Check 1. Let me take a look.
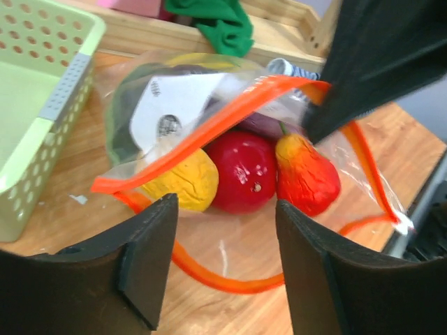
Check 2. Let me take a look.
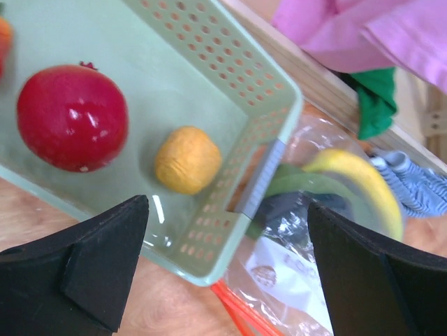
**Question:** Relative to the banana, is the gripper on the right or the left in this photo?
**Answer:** left

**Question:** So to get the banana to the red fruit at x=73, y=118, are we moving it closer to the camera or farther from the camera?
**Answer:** closer

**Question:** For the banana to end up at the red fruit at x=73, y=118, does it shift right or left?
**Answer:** left

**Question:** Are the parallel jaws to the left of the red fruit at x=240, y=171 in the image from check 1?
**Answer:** Yes

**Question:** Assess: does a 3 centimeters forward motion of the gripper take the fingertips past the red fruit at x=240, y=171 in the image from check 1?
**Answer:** No

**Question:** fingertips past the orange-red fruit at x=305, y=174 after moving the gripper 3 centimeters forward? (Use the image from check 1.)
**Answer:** No

